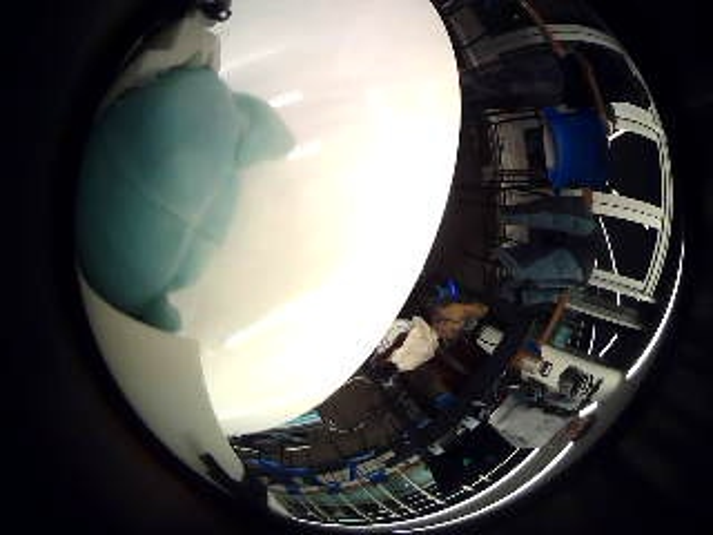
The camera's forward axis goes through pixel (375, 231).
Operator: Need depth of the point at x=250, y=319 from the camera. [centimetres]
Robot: The depth is 8.9 centimetres.
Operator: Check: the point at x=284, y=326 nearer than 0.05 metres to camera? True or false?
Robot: False
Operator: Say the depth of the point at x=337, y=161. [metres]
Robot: That's 0.104 metres.
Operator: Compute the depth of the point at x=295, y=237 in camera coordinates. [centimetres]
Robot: The point at x=295, y=237 sits about 9.9 centimetres away.
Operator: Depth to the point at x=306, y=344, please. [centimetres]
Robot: 11.0 centimetres or so.
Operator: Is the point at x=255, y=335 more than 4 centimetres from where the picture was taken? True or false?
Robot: True
